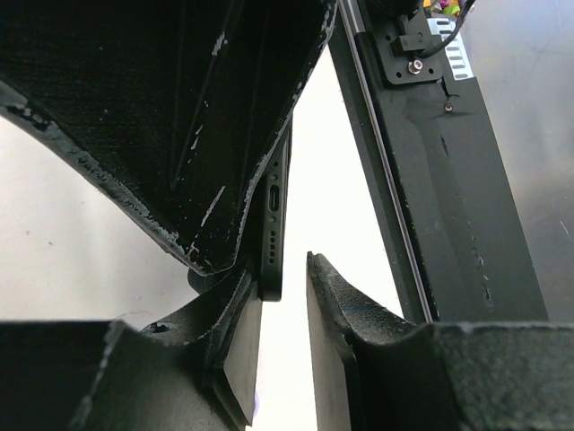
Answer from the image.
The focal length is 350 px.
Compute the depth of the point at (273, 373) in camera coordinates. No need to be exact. 27 centimeters
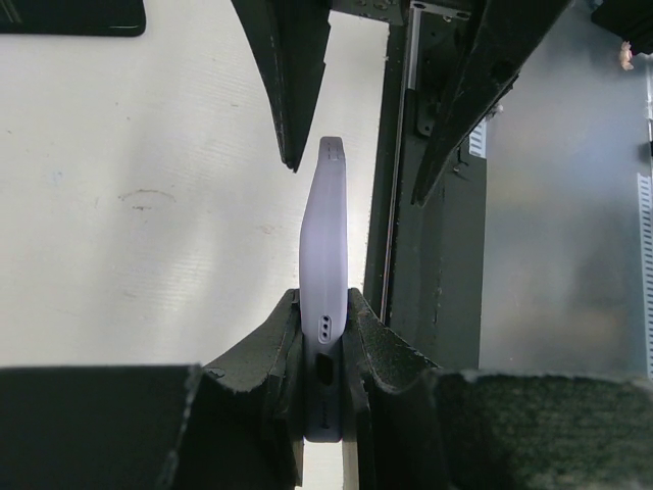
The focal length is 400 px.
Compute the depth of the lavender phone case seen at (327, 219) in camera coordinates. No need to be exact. 11 centimeters
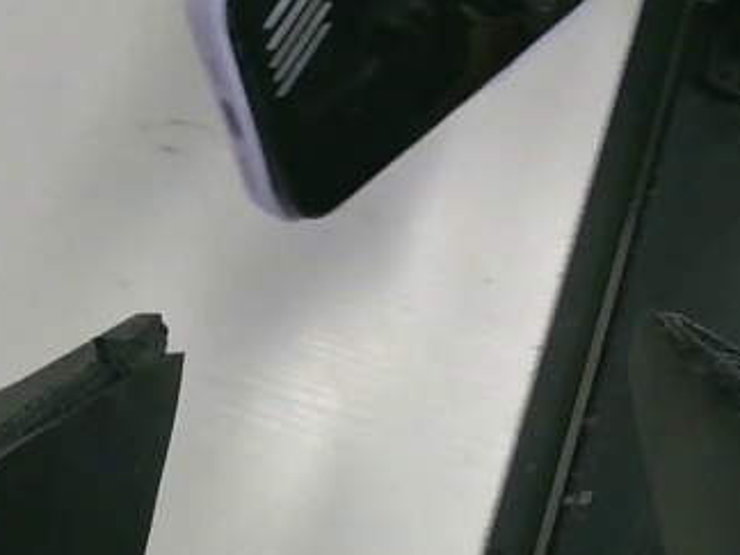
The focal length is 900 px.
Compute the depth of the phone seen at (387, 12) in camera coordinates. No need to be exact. 23 centimeters
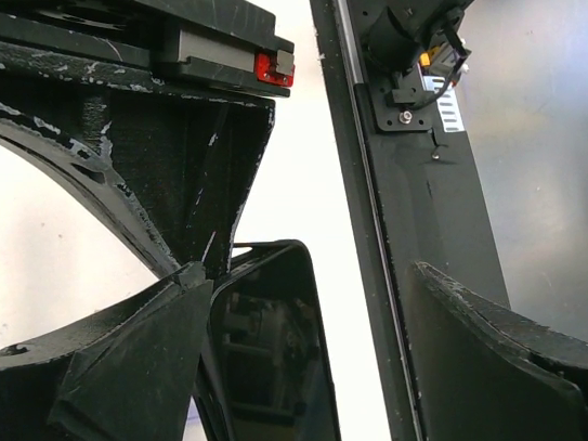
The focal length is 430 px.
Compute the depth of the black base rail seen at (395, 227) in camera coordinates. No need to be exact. 44 centimeters
